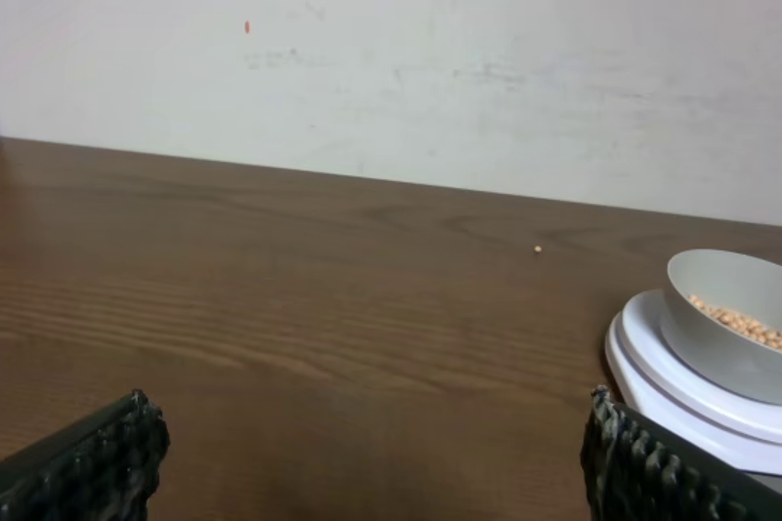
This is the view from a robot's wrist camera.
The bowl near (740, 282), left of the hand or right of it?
right
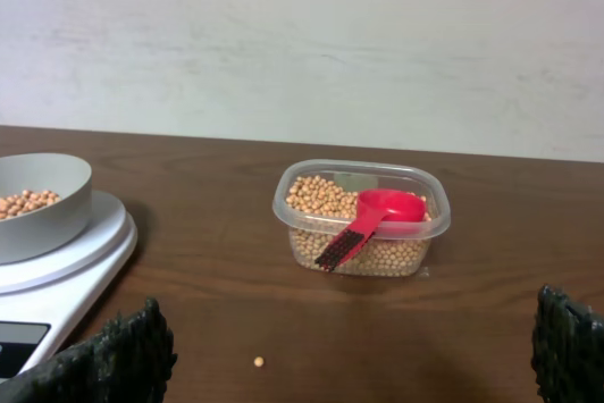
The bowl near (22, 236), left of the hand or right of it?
left
